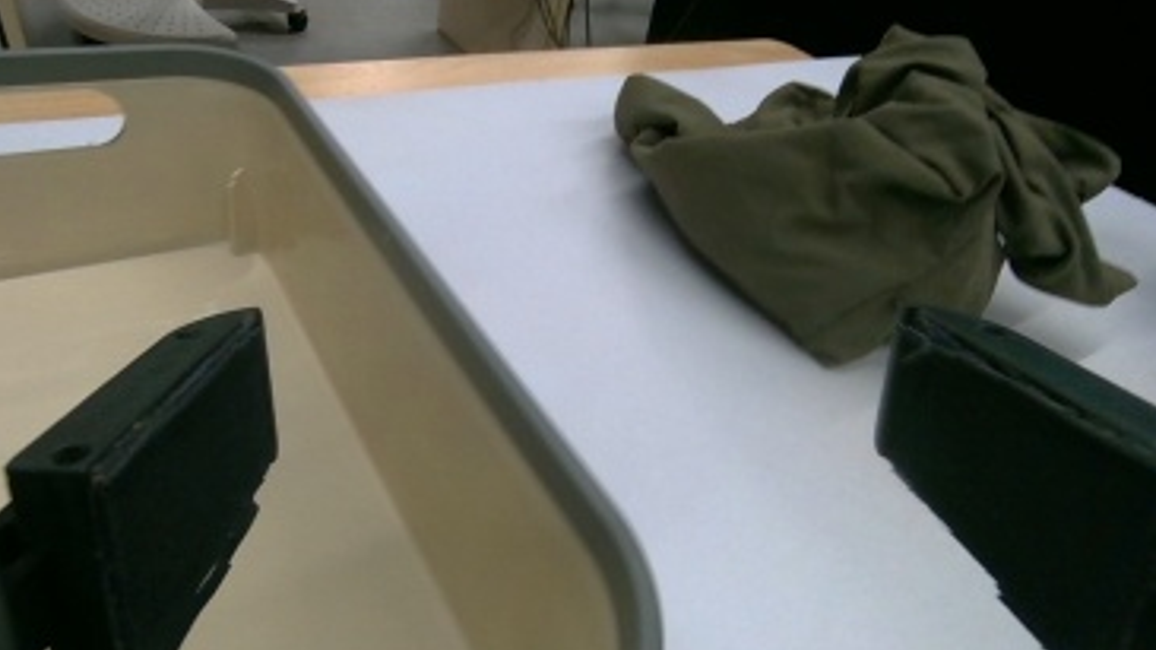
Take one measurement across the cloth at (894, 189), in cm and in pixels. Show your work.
True span ≈ 20.4 cm
Opposite edges: (679, 229), (1109, 150)
Span in pixels = √((1109 − 679)² + (229 − 150)²) = 437 px
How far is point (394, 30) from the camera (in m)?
2.175
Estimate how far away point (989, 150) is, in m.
0.271
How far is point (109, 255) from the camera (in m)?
0.283
